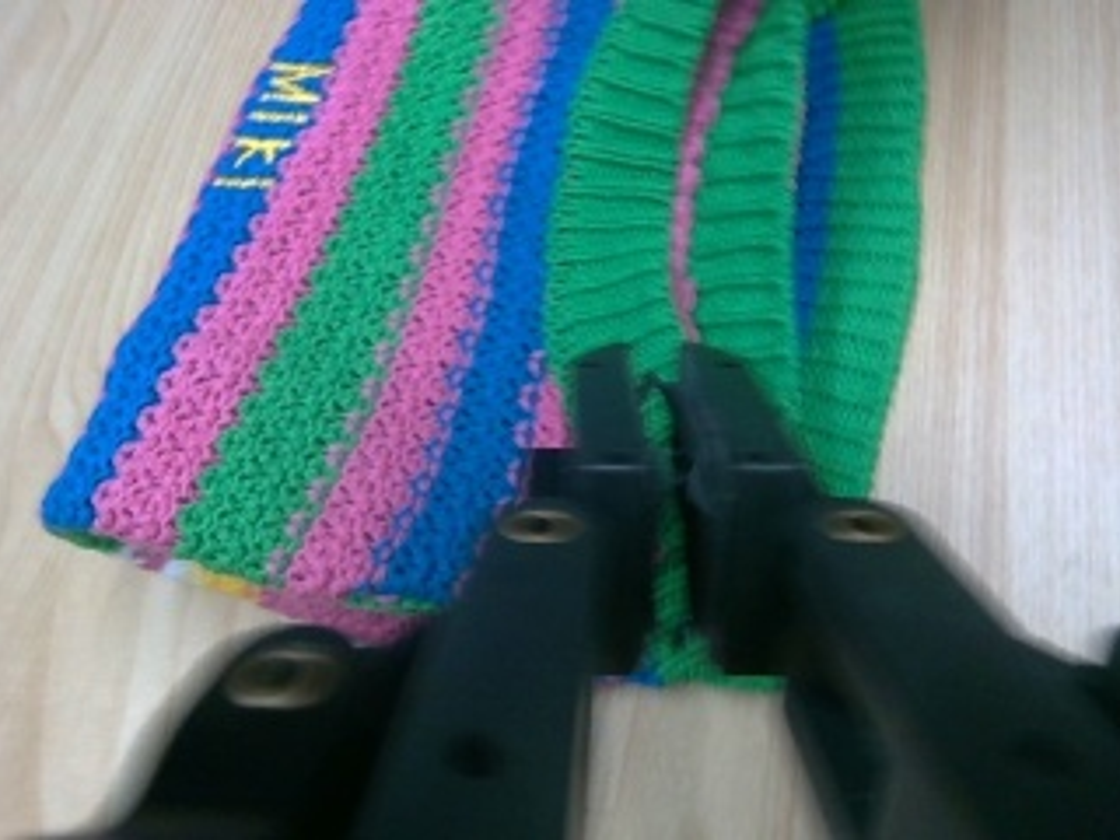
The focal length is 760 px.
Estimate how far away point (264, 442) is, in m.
0.108
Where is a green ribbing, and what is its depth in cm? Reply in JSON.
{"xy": [852, 355], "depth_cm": 12.2}
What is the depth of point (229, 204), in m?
0.132
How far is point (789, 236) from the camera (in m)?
0.127
